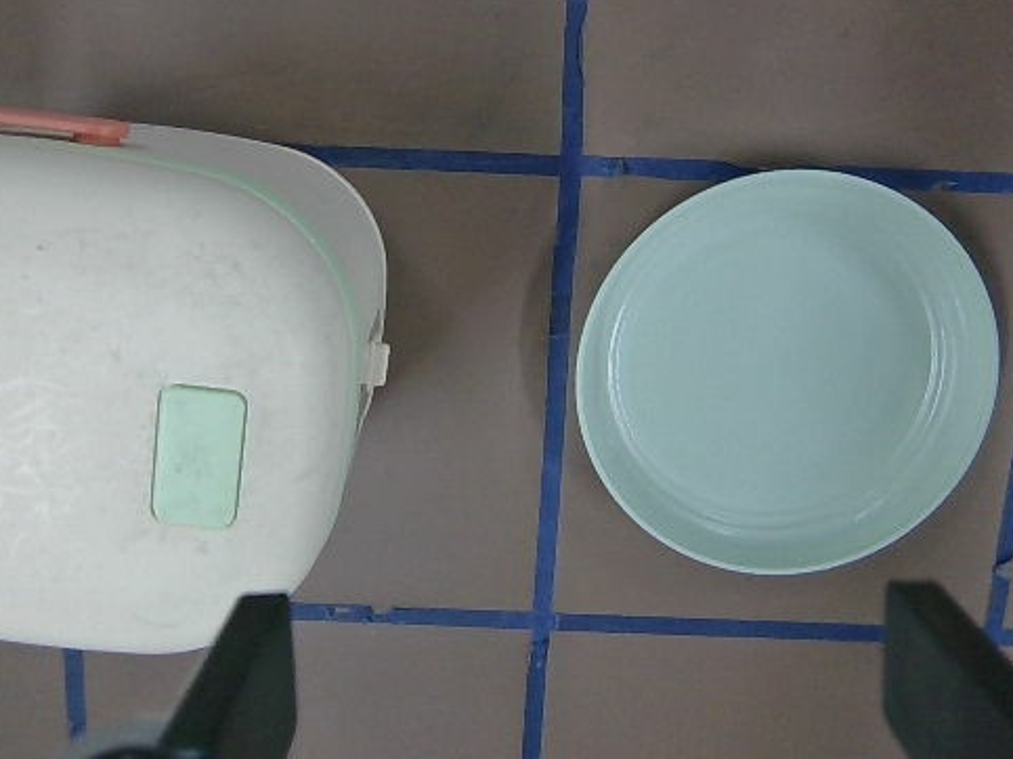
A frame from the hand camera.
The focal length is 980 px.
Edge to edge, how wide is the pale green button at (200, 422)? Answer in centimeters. 2.5 centimeters.
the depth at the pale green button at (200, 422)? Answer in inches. 11.7 inches.
